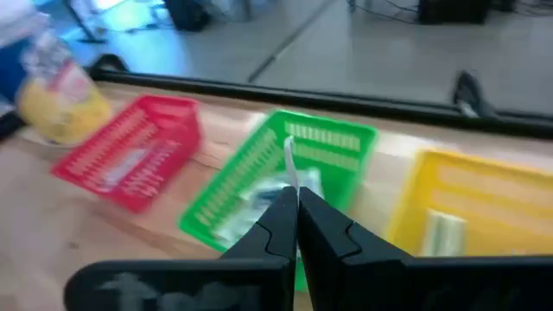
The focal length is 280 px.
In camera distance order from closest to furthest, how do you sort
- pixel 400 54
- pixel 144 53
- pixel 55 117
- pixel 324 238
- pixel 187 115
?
pixel 324 238, pixel 187 115, pixel 55 117, pixel 400 54, pixel 144 53

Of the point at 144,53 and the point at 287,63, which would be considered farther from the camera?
the point at 144,53

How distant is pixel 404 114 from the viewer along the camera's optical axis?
0.315 meters

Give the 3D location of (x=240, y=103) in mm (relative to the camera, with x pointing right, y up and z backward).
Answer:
(-52, 78, -429)

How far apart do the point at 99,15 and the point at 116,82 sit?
4184 mm

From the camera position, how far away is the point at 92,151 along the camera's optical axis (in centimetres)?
34.6

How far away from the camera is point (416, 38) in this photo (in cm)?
222.2

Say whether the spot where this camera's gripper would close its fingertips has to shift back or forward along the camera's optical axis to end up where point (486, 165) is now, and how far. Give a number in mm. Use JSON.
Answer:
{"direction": "forward", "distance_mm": 87}

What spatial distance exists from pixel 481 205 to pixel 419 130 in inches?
4.50

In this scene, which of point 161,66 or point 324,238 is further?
point 161,66

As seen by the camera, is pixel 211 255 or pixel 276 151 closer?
pixel 211 255

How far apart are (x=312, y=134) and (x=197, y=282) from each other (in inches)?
10.01

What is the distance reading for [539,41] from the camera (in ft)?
6.077

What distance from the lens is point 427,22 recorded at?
2.353m

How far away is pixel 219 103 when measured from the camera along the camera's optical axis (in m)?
0.443

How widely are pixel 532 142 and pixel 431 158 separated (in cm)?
13.5

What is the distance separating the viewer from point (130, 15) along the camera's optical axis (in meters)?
3.882

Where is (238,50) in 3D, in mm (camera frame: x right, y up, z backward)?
(-349, 1011, -2733)

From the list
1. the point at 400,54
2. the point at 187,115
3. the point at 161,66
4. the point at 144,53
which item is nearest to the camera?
the point at 187,115

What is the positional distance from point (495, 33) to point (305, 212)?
8.766 feet

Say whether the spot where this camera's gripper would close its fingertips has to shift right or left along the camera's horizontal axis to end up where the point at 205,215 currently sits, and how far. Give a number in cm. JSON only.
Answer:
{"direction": "left", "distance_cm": 6.9}

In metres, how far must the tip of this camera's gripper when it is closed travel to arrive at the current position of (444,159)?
0.153

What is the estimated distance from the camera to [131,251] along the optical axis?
0.917 feet

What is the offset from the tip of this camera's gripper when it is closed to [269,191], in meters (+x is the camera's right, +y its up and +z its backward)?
(-0.016, -0.014, -0.138)

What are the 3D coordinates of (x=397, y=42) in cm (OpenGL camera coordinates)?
(98.2, 89.4, -223.8)

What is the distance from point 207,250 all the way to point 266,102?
22.8 cm

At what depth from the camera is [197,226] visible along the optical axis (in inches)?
9.05
